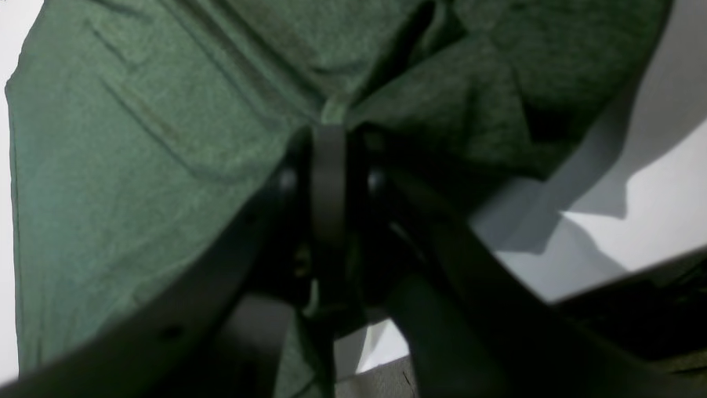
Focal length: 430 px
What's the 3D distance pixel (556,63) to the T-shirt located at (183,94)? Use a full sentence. A straight line from pixel (556,63) to the T-shirt located at (183,94) would be 0.21 m long.
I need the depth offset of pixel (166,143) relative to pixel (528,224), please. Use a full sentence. The depth of pixel (166,143) exceeds that of pixel (528,224) by 0.13 m.
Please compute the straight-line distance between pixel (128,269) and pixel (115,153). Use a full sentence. The straight-line distance between pixel (128,269) and pixel (115,153) is 0.09 m.
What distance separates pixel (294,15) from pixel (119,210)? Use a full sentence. Measured in 3D, the distance from pixel (294,15) to pixel (119,210) is 0.20 m.
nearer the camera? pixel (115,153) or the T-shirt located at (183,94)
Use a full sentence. For pixel (115,153) versus the T-shirt located at (183,94), closer to the camera is the T-shirt located at (183,94).
